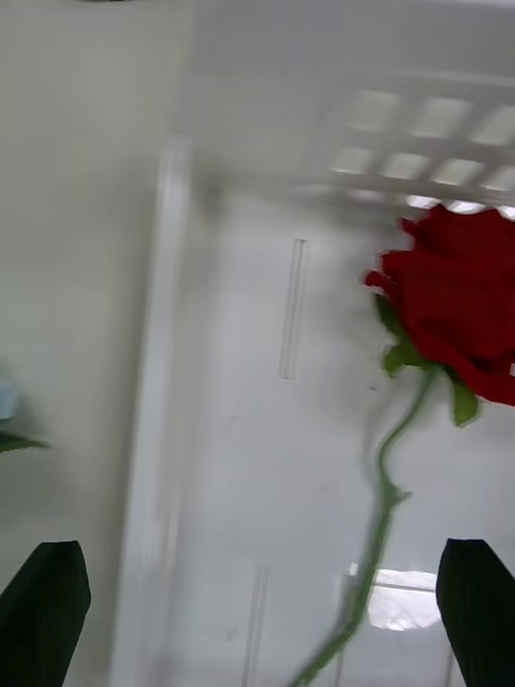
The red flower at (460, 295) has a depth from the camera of 16.2 cm.
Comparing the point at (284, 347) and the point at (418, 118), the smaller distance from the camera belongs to the point at (418, 118).
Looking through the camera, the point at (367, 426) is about 22.6 cm away.
